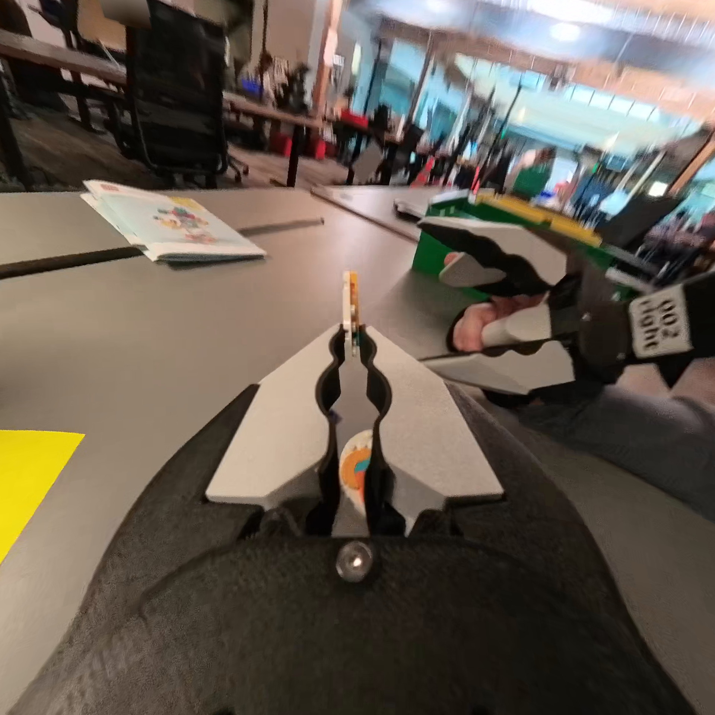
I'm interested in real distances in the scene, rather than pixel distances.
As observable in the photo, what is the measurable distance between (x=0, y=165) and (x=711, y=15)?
6845mm

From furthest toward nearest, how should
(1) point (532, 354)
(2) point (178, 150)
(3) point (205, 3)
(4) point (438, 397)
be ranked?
(3) point (205, 3) → (2) point (178, 150) → (1) point (532, 354) → (4) point (438, 397)

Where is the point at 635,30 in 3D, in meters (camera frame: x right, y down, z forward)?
(3.661, -4.309, 3.956)

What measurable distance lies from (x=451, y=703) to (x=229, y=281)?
0.338 meters

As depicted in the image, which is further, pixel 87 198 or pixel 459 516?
pixel 87 198

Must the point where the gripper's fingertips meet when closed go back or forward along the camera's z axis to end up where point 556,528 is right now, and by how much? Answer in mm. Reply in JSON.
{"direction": "back", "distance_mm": 94}

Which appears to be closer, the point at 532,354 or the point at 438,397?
the point at 438,397

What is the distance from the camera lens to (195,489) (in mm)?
65

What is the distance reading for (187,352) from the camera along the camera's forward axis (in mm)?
226

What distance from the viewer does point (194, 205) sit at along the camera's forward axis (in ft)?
1.436

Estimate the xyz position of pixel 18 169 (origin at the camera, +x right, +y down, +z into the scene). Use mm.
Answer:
(-1756, -974, 1556)

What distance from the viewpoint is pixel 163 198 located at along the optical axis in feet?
1.316

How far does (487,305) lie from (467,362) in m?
0.108

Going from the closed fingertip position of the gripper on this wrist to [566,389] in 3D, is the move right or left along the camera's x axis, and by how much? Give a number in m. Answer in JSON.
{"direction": "right", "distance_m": 0.122}

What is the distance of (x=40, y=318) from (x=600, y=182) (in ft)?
20.836

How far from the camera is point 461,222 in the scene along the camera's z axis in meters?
0.154

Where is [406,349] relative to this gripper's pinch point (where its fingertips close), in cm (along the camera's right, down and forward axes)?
(5.1, 0.6, 15.8)

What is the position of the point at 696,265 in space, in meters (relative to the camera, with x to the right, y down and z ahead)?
(3.933, -1.065, 3.480)

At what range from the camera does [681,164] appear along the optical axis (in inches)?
175.83

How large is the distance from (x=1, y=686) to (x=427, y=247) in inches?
20.47

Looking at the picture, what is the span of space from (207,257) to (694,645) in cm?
46.5

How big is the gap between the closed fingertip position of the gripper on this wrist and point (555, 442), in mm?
229

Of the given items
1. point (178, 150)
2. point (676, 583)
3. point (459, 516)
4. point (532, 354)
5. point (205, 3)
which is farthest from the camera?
point (205, 3)

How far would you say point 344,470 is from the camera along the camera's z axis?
18.0 centimetres

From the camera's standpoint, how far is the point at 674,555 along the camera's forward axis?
203 mm

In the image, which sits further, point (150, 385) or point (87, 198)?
point (87, 198)

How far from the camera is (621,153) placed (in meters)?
4.687
